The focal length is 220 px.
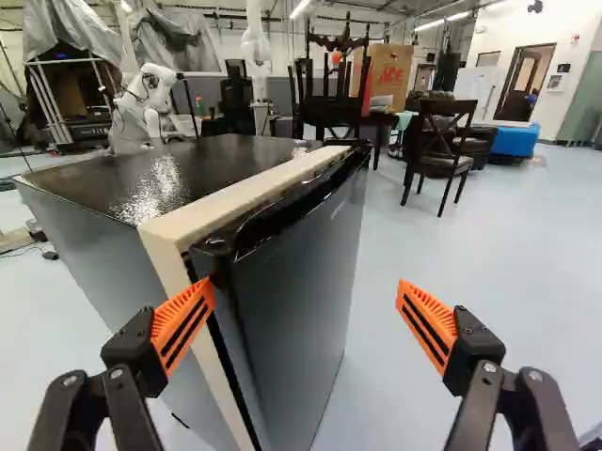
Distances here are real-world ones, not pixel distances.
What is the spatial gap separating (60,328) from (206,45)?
3.496m

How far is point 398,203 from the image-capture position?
2.252 meters

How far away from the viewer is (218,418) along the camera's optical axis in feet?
1.273

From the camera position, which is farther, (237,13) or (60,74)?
(237,13)

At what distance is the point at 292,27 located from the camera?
5289 millimetres

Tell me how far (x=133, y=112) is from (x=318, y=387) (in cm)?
255.6

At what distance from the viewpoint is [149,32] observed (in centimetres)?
247.2

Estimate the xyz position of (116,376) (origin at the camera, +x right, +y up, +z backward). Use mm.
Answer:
(-68, -50, -77)

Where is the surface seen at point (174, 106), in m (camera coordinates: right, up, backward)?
(-1.424, 1.338, -2.336)

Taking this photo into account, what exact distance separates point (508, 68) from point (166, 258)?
24.198ft

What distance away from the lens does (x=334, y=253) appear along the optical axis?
0.427 metres

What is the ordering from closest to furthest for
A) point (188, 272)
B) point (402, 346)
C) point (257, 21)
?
point (188, 272) → point (402, 346) → point (257, 21)

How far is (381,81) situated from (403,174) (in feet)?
3.932

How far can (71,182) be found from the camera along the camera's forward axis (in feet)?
0.948

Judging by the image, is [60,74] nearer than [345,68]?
No

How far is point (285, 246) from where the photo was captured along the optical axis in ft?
0.798

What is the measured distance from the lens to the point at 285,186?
0.892ft

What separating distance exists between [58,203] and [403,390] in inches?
40.95

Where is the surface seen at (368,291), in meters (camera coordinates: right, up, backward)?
(0.317, -0.315, -1.230)

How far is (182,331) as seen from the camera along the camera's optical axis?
0.357 ft

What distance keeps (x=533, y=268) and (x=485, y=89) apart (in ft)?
17.642

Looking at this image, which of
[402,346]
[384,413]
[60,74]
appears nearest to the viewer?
[384,413]

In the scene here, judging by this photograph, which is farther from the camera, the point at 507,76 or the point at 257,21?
the point at 507,76
